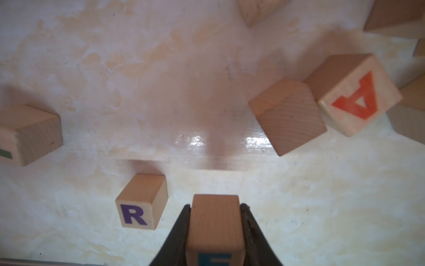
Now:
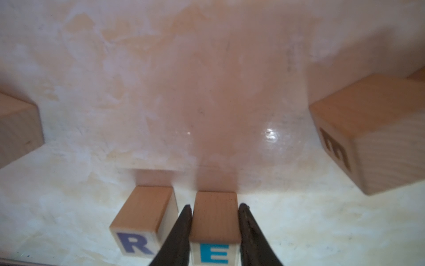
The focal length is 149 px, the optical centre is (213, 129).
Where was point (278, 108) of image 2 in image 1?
[227, 105]
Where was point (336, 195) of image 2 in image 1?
[285, 171]
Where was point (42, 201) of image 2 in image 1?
[57, 196]
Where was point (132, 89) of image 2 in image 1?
[126, 99]
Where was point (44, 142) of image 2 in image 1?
[62, 144]
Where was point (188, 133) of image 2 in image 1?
[168, 129]
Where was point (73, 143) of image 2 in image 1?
[84, 143]
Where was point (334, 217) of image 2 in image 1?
[289, 191]
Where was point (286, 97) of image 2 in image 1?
[231, 97]
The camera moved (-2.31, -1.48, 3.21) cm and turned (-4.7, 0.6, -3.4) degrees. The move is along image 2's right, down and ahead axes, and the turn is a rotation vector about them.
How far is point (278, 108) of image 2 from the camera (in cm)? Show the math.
Same point in image 1: (227, 105)
Lens distortion: small
Corrected for the turn = (227, 105) rotated by (4.7, -0.6, 3.4) degrees = (227, 93)
Disparity in x = 227 − 278 = -51 px
Pixels from centre = 227 − 213 = 14 px
Depth = (focal length × move right − pixels from centre × move ahead) / disparity = (149 × (-2.31) − 14 × 3.21) / (-51) = (-344.19 − 44.94) / (-51) = -389.13 / (-51) = 7.6 cm
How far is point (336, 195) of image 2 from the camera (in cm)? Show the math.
Same point in image 1: (285, 171)
Lens distortion: small
Corrected for the turn = (285, 171) rotated by (4.7, -0.6, 3.4) degrees = (279, 162)
Disparity in x = 279 − 336 = -57 px
Pixels from centre = 279 − 213 = 66 px
Depth = (focal length × move right − pixels from centre × move ahead) / disparity = (149 × (-2.31) − 66 × 3.21) / (-57) = (-344.19 − 211.86) / (-57) = -556.05 / (-57) = 9.8 cm
